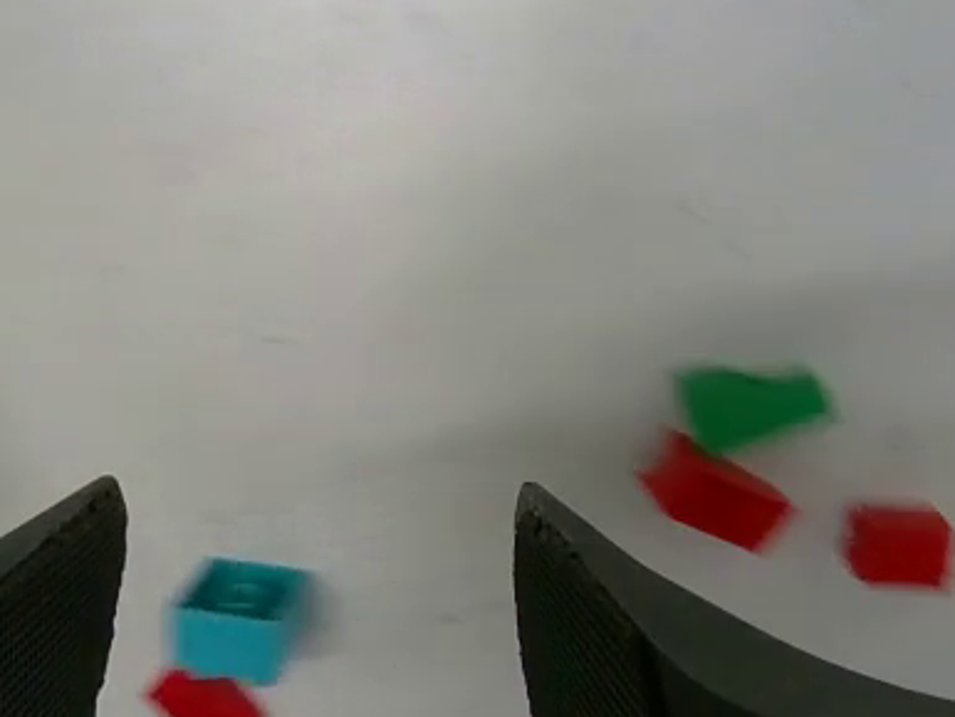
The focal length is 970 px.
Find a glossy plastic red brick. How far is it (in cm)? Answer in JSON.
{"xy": [216, 705], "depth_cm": 30.0}
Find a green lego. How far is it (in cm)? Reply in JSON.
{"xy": [738, 409], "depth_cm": 23.2}
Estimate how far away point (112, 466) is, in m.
0.291
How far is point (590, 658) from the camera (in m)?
0.100
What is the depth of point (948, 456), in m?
0.237
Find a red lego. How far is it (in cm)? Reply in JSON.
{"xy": [706, 493], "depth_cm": 23.8}
